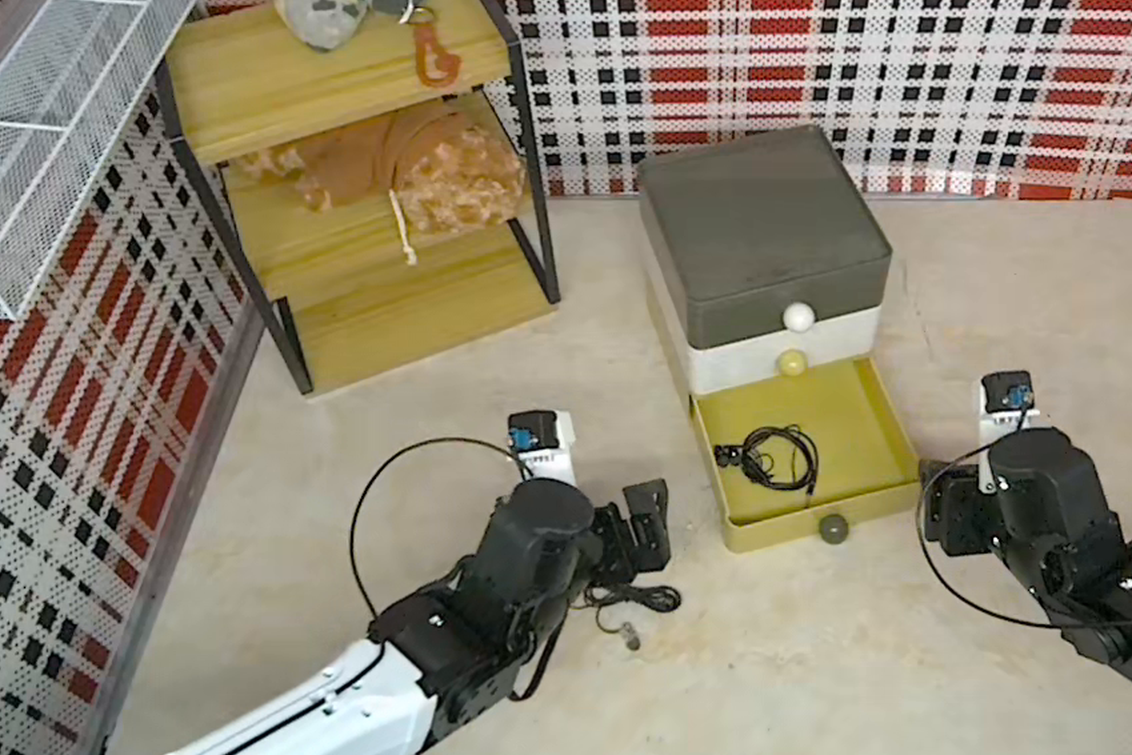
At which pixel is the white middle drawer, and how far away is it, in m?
(852, 338), 0.969 m
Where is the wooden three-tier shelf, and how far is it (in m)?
(376, 200), 0.967 m
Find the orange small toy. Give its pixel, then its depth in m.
(438, 67), 0.872 m
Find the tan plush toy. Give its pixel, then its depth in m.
(451, 167), 0.900 m
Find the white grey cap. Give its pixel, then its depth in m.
(323, 10), 0.848 m
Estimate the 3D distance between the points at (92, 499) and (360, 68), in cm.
47.3
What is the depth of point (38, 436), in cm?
83.2
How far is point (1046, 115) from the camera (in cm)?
120.2
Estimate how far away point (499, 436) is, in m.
0.725
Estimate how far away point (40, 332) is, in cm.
83.9
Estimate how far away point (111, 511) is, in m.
0.932
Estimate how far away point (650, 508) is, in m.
0.757
